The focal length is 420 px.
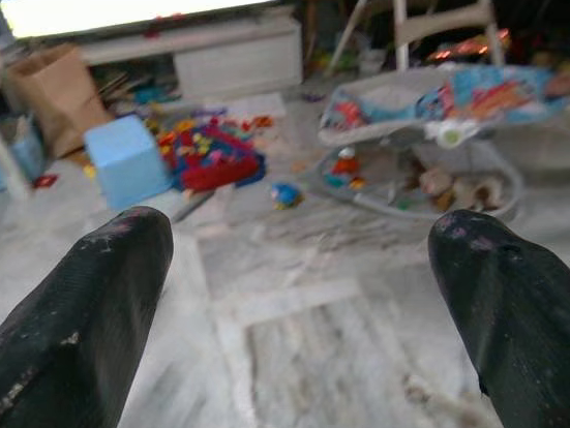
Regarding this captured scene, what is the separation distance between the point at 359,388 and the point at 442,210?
61.0 cm

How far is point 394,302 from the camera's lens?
40.35 inches

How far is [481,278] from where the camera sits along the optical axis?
0.263 ft

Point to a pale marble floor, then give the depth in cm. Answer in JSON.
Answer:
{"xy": [303, 355], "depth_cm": 94.2}

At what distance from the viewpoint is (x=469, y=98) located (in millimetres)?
1282

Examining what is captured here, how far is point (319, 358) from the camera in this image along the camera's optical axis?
0.933 meters

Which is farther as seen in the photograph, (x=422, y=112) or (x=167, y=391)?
(x=422, y=112)

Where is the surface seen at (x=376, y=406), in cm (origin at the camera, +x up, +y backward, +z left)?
(-38.7, -85.0, -18.2)

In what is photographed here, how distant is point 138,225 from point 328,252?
3.583 ft

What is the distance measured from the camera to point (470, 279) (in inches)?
3.34

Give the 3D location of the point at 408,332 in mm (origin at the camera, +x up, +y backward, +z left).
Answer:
(-269, -964, -279)

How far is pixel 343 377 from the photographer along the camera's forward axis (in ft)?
2.946

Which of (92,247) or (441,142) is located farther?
(441,142)

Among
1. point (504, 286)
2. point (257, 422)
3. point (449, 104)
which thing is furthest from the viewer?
point (449, 104)

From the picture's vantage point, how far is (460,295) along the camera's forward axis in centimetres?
8.9

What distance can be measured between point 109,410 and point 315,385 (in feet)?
2.917

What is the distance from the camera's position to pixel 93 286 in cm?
6.4

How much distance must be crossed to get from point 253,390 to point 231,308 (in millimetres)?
222
